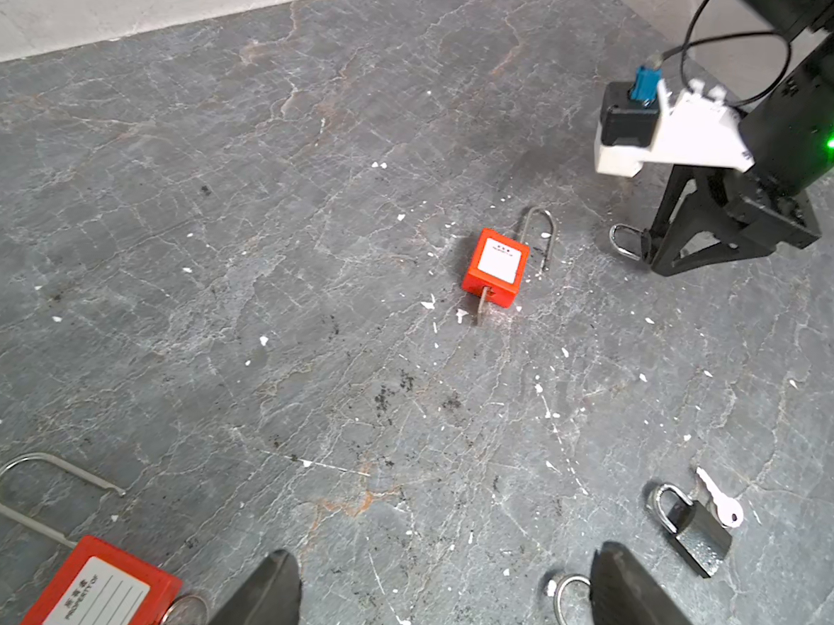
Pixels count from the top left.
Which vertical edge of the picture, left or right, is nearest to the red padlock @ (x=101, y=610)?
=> left
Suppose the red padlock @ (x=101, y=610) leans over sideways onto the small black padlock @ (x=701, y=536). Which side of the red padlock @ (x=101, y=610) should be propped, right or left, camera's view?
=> right
